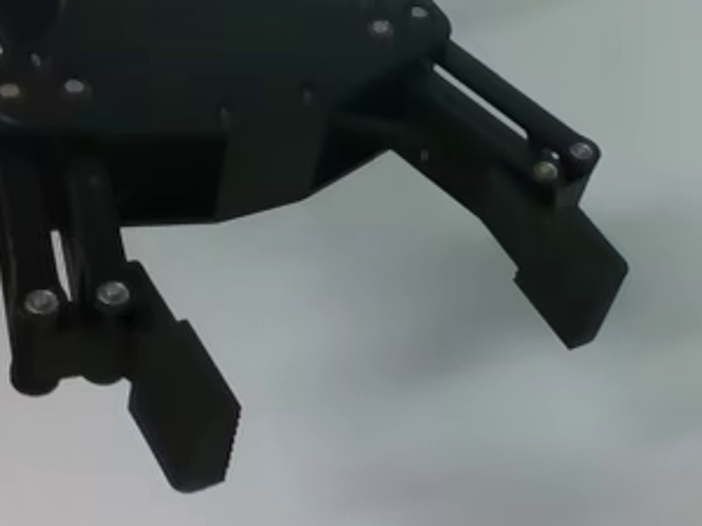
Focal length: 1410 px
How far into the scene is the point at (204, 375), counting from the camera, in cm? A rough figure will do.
21 cm
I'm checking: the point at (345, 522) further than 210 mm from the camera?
yep
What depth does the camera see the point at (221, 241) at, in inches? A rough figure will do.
18 in
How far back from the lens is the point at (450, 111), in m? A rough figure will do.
0.26 m
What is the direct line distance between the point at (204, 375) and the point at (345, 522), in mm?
144 mm
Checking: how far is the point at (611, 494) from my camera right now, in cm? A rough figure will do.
34 cm
